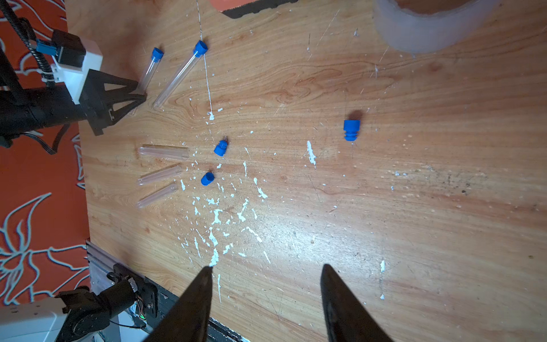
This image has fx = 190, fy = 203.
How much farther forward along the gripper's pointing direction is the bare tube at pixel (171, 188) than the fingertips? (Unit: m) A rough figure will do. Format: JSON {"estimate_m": 0.26}
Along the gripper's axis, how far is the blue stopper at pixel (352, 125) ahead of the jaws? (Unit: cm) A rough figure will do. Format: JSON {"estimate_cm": 14}
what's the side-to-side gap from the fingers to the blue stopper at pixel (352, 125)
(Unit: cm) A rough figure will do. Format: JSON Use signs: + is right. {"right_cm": 9}
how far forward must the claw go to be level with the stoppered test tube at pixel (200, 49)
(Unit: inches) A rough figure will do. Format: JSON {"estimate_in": 11}
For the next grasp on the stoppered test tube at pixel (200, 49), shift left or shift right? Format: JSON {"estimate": "left"}
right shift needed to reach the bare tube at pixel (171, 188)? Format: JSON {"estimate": false}
